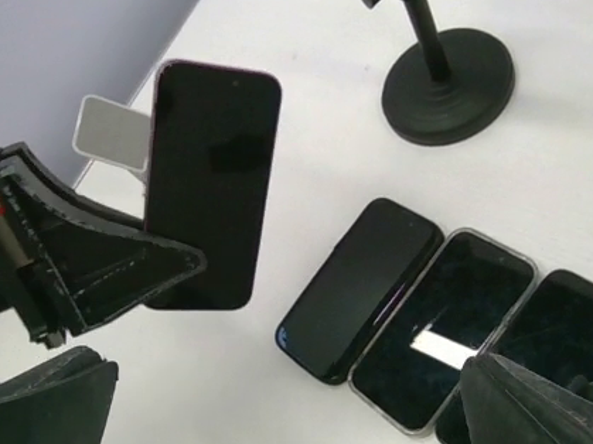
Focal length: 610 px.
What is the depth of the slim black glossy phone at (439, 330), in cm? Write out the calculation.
Real size ≈ 14.7 cm
Opposite edges: (381, 410), (500, 247)
Size in pixels = √((500 − 381)² + (410 − 247)²) = 202 px
Depth = focal length × real size / size in pixels = 610 × 14.7 / 202 = 44.4 cm
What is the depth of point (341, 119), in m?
0.568
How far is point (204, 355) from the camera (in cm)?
54.3
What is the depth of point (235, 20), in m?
0.697
